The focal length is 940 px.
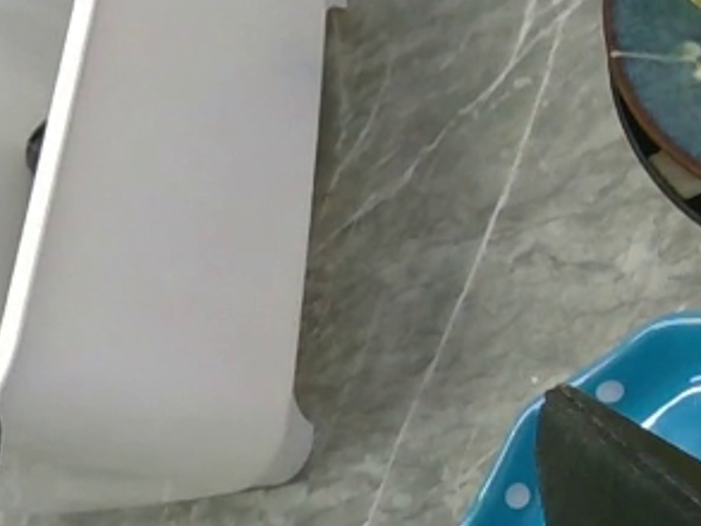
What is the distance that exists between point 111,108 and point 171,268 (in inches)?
2.44

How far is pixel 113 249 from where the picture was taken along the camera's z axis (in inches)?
12.67

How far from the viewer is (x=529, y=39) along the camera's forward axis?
0.426 m

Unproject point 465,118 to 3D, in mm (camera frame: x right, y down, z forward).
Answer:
(52, -66, 435)

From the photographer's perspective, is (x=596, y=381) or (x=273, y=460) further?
(x=273, y=460)

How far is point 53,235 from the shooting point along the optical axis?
0.300m

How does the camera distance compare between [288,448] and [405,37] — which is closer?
[288,448]

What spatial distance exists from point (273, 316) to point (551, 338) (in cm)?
11.3

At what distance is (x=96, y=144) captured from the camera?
1.061ft

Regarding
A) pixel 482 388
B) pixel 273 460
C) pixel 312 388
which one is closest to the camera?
pixel 482 388

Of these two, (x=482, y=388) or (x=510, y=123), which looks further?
(x=510, y=123)

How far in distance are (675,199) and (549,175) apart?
8.8cm

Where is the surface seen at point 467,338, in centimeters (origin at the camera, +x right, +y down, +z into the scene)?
(4.7, 3.1, 38.9)

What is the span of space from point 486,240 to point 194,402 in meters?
0.140

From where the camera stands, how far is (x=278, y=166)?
420 mm

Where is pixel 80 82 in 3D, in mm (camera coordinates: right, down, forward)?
(-94, -62, 322)

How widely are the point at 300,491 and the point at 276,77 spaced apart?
18.9cm

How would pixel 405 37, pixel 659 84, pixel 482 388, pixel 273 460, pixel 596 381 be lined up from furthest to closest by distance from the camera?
pixel 405 37 → pixel 273 460 → pixel 482 388 → pixel 659 84 → pixel 596 381

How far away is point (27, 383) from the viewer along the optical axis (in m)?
0.287

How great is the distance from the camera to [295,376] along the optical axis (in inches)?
15.96

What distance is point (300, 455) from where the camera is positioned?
16.40 inches

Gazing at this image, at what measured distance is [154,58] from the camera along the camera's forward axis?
1.184ft

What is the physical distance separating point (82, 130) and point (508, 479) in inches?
7.20
